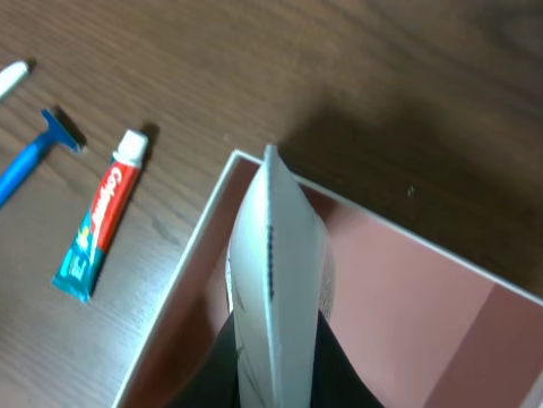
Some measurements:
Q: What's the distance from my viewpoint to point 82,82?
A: 29.5 cm
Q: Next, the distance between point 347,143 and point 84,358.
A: 28.0 cm
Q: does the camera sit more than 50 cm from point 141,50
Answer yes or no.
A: no
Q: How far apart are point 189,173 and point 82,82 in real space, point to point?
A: 11.7 cm
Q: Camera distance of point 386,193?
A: 26.8 cm
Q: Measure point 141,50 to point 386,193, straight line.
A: 21.8 cm
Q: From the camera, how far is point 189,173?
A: 28.7 cm
